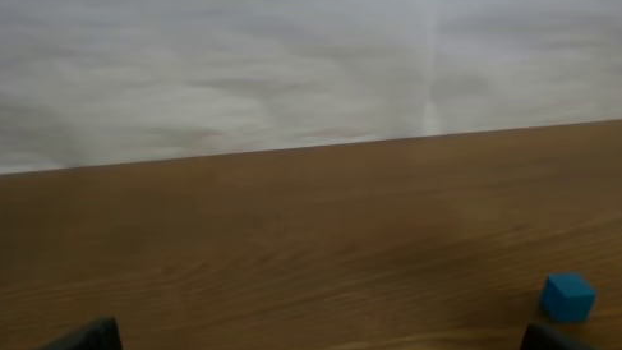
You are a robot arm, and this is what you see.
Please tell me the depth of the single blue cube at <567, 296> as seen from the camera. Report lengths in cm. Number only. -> 30.6
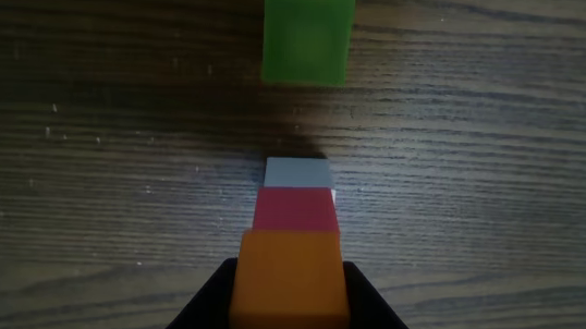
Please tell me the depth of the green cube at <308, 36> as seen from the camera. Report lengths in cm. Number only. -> 10.4
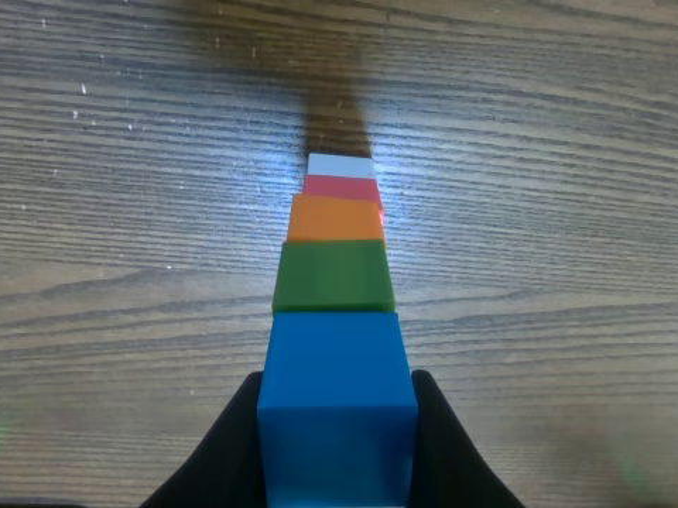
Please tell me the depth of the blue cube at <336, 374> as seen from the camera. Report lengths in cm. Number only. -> 8.2
